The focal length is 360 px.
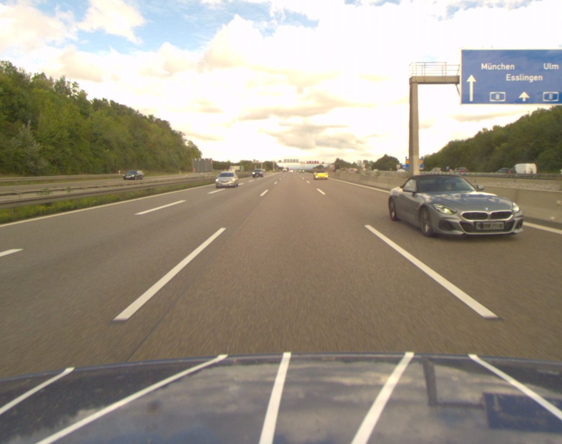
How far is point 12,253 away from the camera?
8.21 meters

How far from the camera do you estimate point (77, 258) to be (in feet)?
24.4

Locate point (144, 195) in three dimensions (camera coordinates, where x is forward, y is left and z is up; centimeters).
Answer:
(2420, 902, 187)

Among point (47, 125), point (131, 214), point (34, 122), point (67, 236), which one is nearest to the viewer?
point (67, 236)

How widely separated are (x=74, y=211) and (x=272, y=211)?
9.27 m

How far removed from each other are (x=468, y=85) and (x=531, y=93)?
14.8 ft

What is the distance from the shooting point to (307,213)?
13.3 meters

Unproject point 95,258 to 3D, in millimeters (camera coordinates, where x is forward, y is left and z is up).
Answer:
(7478, 3703, -675)

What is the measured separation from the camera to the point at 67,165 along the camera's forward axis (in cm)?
5055

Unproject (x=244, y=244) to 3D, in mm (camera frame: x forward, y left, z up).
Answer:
(8261, 803, -460)

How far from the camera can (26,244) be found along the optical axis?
927 centimetres

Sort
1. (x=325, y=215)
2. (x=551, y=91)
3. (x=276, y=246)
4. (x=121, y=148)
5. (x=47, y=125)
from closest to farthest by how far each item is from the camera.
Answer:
(x=276, y=246), (x=325, y=215), (x=551, y=91), (x=47, y=125), (x=121, y=148)

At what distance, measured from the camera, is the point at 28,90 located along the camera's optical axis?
5343cm

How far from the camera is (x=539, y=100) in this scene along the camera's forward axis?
24.3 meters

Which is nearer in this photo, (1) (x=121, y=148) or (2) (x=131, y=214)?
(2) (x=131, y=214)

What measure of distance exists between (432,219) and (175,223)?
7.70 metres

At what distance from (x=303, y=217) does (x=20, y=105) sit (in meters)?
52.4

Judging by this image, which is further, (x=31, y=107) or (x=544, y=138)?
(x=544, y=138)

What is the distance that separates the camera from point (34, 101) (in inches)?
2120

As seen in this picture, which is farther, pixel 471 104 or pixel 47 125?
pixel 47 125

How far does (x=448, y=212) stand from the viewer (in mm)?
9865

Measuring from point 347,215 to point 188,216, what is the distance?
18.8 ft

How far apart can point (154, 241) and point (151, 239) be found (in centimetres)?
33
